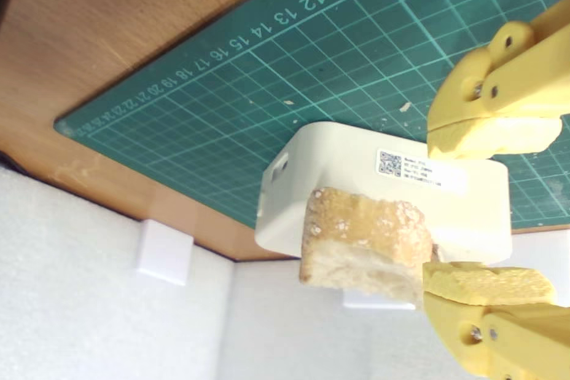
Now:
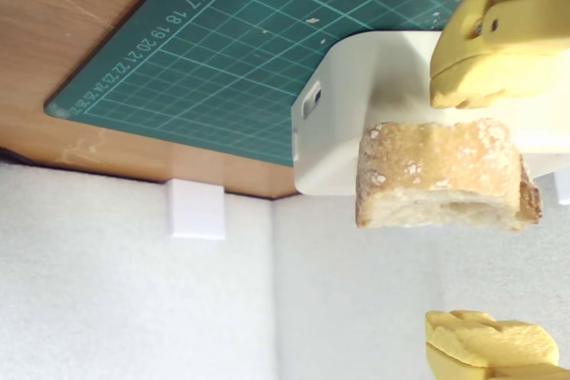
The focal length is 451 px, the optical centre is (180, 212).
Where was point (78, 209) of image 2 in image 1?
[57, 224]
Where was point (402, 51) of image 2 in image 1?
[354, 142]
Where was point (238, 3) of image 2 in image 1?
[234, 74]
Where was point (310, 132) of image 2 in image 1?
[274, 193]
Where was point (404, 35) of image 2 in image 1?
[358, 131]
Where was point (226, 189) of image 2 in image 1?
[195, 241]
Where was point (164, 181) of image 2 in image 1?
[141, 219]
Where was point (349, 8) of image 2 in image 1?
[318, 100]
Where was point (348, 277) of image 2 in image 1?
[290, 344]
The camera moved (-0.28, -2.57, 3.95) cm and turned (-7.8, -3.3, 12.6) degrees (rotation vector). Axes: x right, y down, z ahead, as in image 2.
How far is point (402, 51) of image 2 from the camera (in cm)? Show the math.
Match in image 1: (354, 142)
Lens distortion: small
With the camera's turn undone = (354, 142) rotated by (7.8, 3.3, -12.6) degrees = (364, 33)
Parallax in x = 364 - 402 = -38 px
Pixels from centre = 364 - 180 = 184 px
Depth = (focal length * move right - pixels from centre * move ahead) / parallax = (451 * (-0.28) - 184 * 3.95) / (-38) = (-126.28 - 726.8) / (-38) = -853.08 / (-38) = 22.4 cm
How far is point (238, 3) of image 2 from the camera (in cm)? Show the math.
Match in image 1: (234, 74)
Lens distortion: small
With the camera's turn undone = (234, 74) rotated by (7.8, 3.3, -12.6) degrees = (224, -9)
Parallax in x = 224 - 238 = -14 px
Pixels from centre = 224 - 180 = 44 px
Depth = (focal length * move right - pixels from centre * move ahead) / parallax = (451 * (-0.28) - 44 * 3.95) / (-14) = (-126.28 - 173.8) / (-14) = -300.08 / (-14) = 21.4 cm
